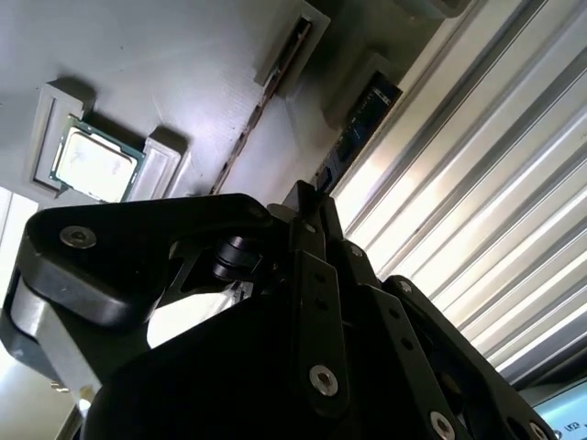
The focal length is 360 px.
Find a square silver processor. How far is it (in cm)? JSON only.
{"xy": [92, 166], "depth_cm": 17.4}
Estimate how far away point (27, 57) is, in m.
0.160
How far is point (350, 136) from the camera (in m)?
0.142
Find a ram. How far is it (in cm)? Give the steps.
Pixel: (359, 120)
Edges: (315, 185), (389, 84)
Apparent span = sqrt((389 - 315)**2 + (185 - 84)**2) = 125 px
Actual span ~ 4.9 cm
Distance = focal length * actual span / apparent span = 360 * 4.9 / 125 = 14.1 cm
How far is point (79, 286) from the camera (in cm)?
6.6
